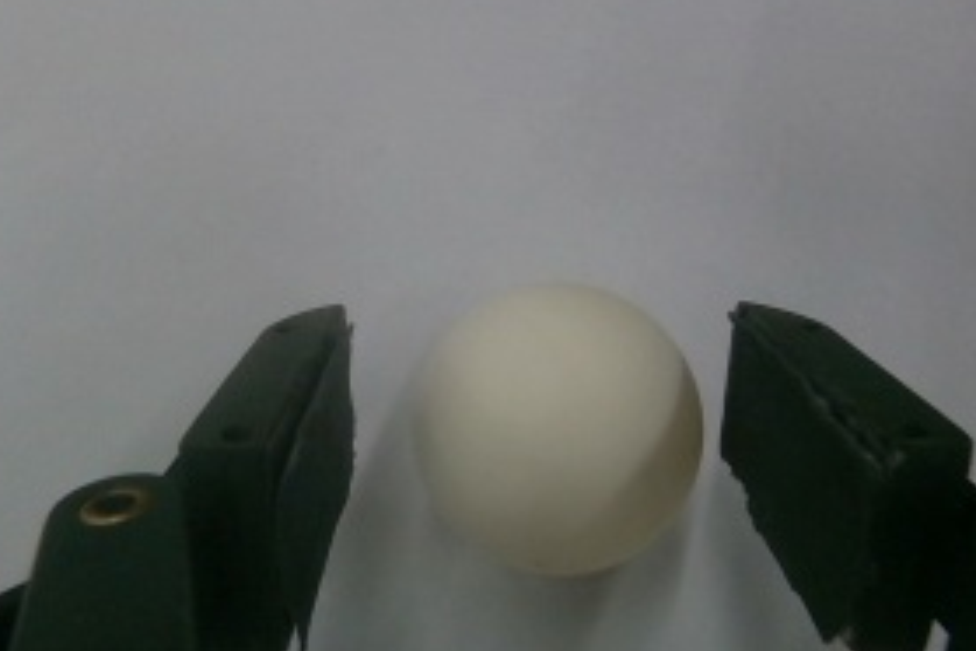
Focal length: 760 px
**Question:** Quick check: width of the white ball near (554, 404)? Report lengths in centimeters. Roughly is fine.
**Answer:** 4 cm.

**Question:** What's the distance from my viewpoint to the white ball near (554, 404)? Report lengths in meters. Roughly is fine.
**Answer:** 0.09 m.

